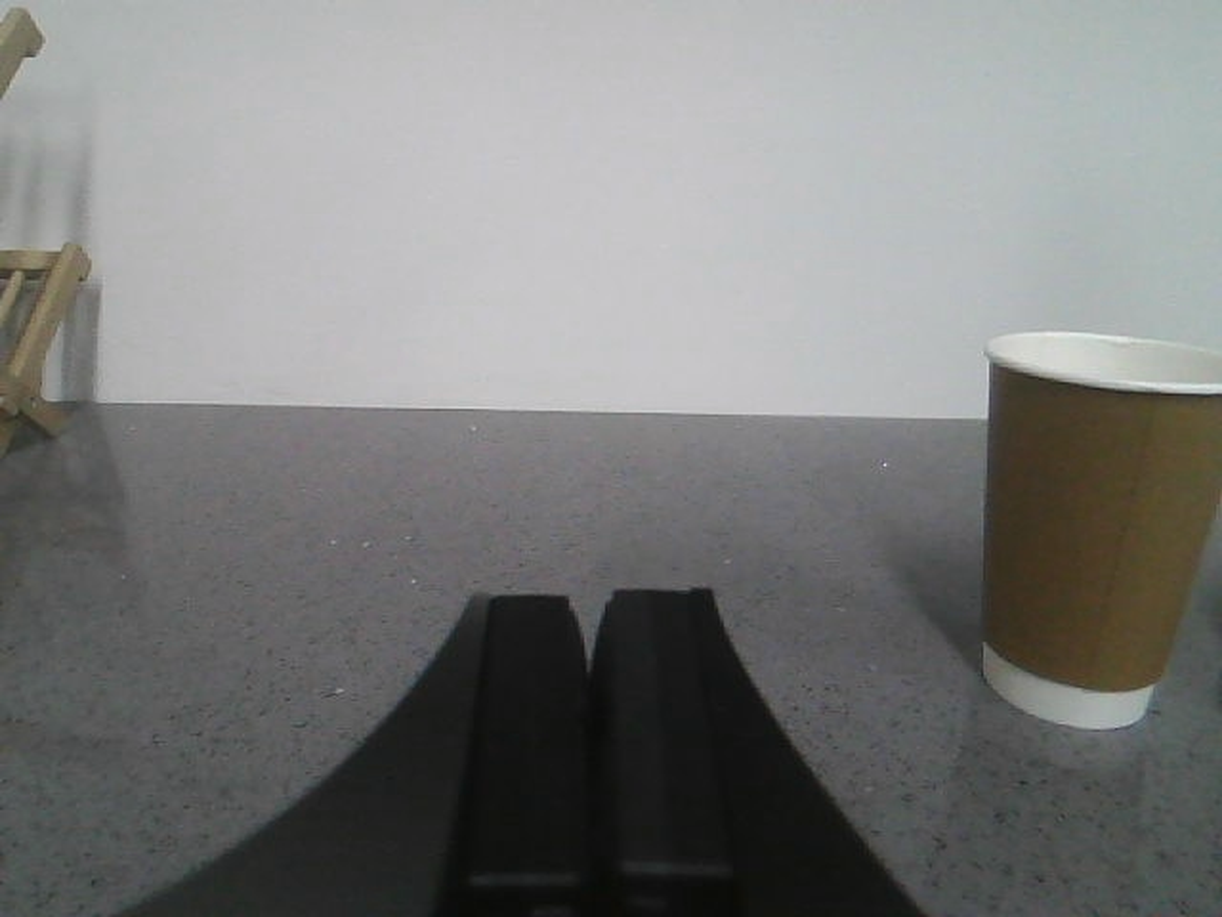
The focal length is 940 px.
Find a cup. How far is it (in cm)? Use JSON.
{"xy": [1104, 425], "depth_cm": 30.5}
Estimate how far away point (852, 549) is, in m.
0.495
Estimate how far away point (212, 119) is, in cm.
69.7
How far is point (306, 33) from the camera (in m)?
0.678
